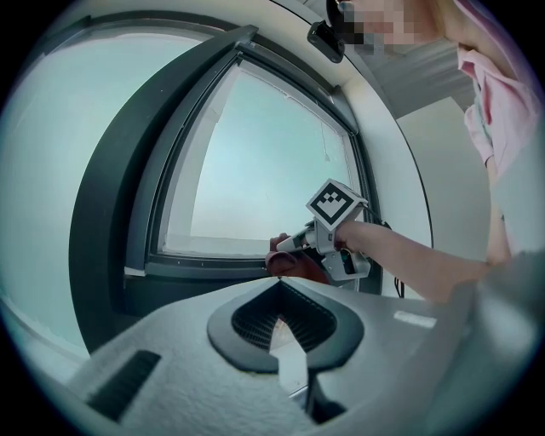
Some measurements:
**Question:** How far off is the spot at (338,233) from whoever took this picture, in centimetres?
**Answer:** 19.0 cm.

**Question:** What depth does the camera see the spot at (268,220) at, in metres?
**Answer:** 0.345 m.

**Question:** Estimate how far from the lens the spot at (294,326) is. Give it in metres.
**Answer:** 0.086 m.

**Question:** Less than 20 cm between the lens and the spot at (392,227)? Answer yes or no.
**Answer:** No.

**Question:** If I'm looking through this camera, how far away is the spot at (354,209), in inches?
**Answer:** 7.2 in.

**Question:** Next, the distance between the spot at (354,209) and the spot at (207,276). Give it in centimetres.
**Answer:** 25.1 cm.

